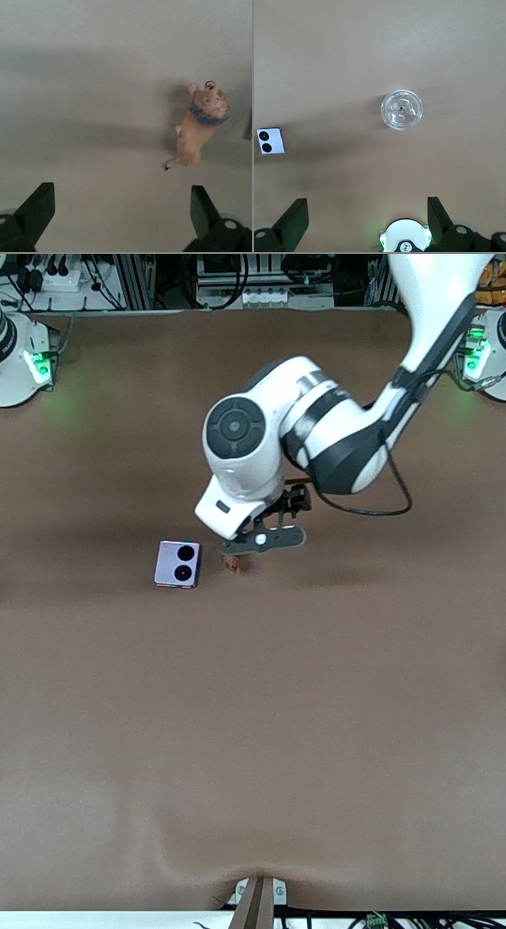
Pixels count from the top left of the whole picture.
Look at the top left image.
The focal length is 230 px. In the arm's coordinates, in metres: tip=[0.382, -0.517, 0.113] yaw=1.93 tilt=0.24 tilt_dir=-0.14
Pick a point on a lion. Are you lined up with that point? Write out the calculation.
Lion: pixel (202, 125)
Spot straight below the gripper: (140, 133)
Gap right in the picture ≈ 0.060 m
Gap up in the picture ≈ 0.037 m
Picture right, in the arm's axes = (cos(yaw), sin(yaw)) = (cos(1.93), sin(1.93)) = (-0.352, 0.936)
Picture up, in the arm's axes = (-sin(yaw), cos(yaw)) = (-0.936, -0.352)
Move = gap right × picture right + gap up × picture up = 0.060 × (-0.352, 0.936) + 0.037 × (-0.936, -0.352) = (-0.056, 0.043) m
Target = tip + move = (0.382, -0.517) + (-0.056, 0.043) = (0.326, -0.474) m
Distance to move = √((-0.056)² + 0.043²) = 0.071 m
Lined up (within 0.02 m)? 0.071 ≥ 0.02, so no
